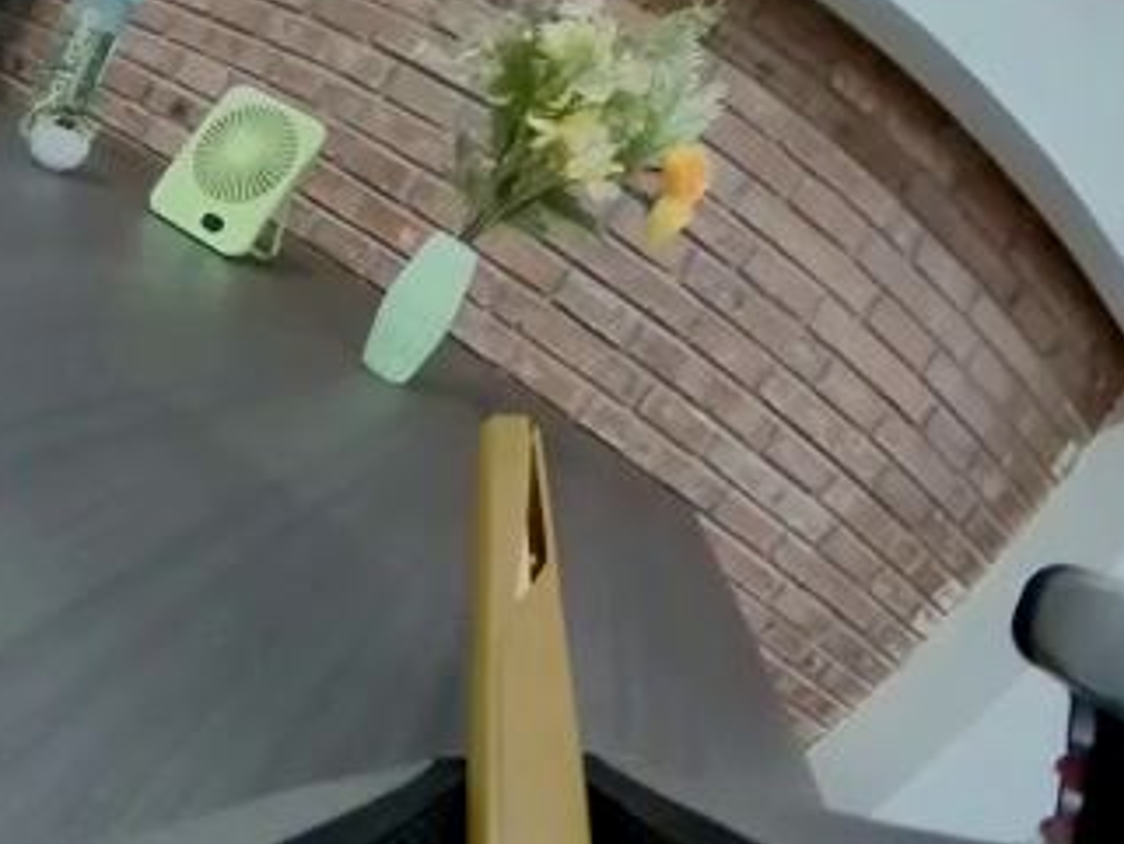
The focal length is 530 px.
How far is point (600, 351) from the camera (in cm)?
71.4
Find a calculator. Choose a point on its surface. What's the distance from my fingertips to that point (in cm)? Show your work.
Where the fingertips would meet: pixel (566, 743), depth ≈ 11.0 cm
Calculator: pixel (519, 663), depth ≈ 10.3 cm
Ahead = object depth - fingertip depth = 10.3 - 11.0 = -0.7 cm
Right of the fingertips ≈ -1.0 cm
Down from the fingertips ≈ -2.1 cm
Distance = √(ahead² + right² + down²) = √((-0.7)² + (-1.0)² + (-2.1)²) = 2.4 cm
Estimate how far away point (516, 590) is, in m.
0.112
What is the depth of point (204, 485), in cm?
20.2
